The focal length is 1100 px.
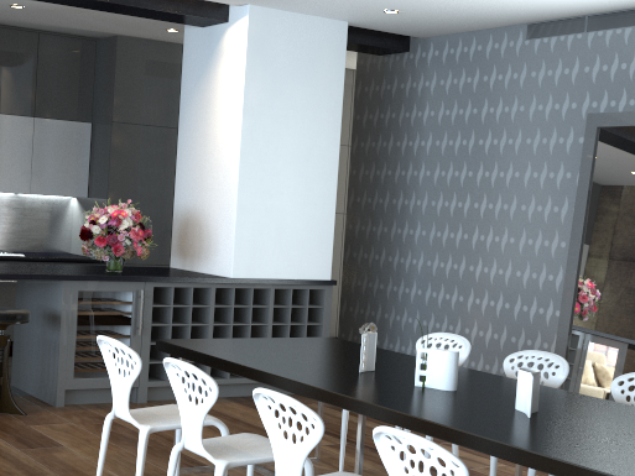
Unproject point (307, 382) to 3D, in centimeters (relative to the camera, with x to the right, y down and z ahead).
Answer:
(-5, 64, 485)

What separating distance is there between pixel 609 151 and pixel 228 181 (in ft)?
9.06

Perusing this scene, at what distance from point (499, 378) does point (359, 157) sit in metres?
4.86

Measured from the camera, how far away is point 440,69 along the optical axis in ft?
30.2

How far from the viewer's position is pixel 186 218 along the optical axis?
888 cm

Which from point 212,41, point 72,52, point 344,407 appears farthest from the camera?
point 72,52

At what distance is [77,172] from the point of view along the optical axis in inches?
407

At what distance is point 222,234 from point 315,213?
785 millimetres

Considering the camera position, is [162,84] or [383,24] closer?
[383,24]

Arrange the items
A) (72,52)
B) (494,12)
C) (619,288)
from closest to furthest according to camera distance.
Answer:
(619,288) < (494,12) < (72,52)

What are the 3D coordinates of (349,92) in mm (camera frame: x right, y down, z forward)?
(332, -1538, 11652)

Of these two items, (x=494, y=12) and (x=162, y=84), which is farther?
(x=162, y=84)

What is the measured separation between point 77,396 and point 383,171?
11.5 feet

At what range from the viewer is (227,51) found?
27.8 feet

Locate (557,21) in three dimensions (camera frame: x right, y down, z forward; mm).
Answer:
(1745, -1581, 8208)

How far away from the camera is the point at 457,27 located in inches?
347

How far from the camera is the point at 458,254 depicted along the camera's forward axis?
894 centimetres

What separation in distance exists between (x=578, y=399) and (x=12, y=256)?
6.08 metres

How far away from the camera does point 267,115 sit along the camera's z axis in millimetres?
8385

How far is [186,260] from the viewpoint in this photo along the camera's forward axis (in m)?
8.86

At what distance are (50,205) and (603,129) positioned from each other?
5379 millimetres

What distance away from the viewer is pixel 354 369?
538 cm

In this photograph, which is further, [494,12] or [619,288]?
[494,12]
